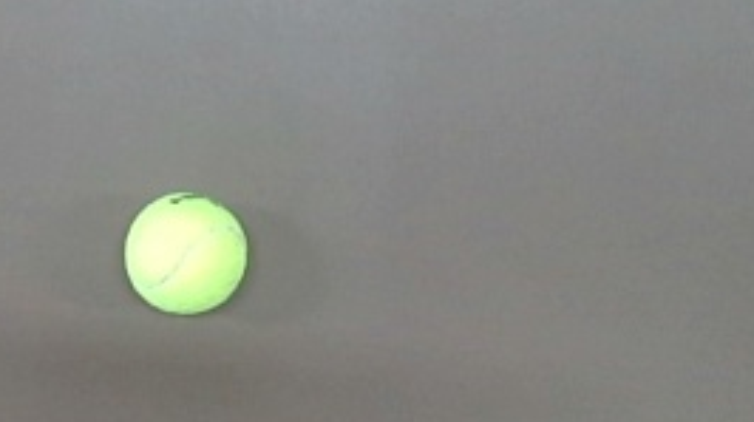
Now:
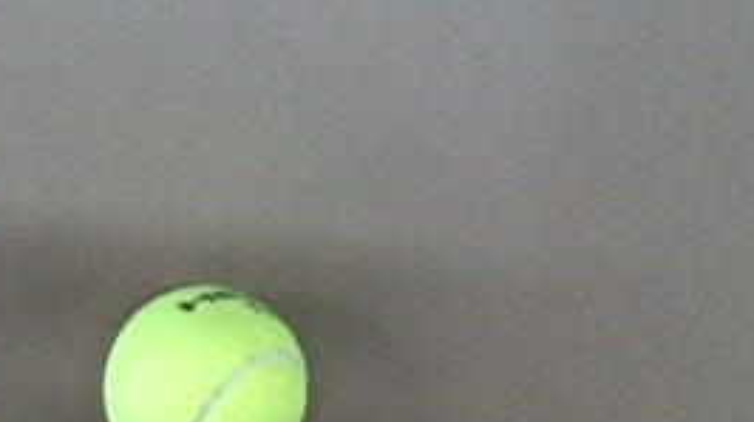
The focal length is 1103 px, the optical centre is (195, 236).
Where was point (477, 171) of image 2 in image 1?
[349, 121]
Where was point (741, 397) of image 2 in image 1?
[518, 261]
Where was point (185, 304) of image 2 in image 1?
[173, 201]
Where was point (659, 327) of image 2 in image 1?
[464, 216]
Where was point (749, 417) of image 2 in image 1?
[524, 273]
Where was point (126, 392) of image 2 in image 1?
[137, 251]
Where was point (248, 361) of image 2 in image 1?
[209, 231]
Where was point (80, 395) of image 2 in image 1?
[110, 264]
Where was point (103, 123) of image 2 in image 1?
[123, 95]
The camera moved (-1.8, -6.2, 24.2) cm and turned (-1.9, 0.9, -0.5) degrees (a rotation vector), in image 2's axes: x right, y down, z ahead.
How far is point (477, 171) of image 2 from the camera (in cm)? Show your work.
In image 1: (349, 121)
Lens distortion: small
Corrected for the turn = (349, 121) rotated by (1.9, -0.9, 0.5) degrees = (333, 85)
Parallax in x = 333 - 477 = -144 px
Pixels from centre = 333 - 195 = 138 px
Depth = (focal length * move right - pixels from centre * move ahead) / parallax = (1103 * (-1.8) - 138 * 24.2) / (-144) = (-1985.4 - 3339.6) / (-144) = -5325 / (-144) = 37.0 cm
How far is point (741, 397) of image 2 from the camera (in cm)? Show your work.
In image 1: (518, 261)
Lens distortion: small
Corrected for the turn = (518, 261) rotated by (1.9, -0.9, 0.5) degrees = (499, 227)
Parallax in x = 499 - 741 = -242 px
Pixels from centre = 499 - 195 = 304 px
Depth = (focal length * move right - pixels from centre * move ahead) / parallax = (1103 * (-1.8) - 304 * 24.2) / (-242) = (-1985.4 - 7356.8) / (-242) = -9342.2 / (-242) = 38.6 cm
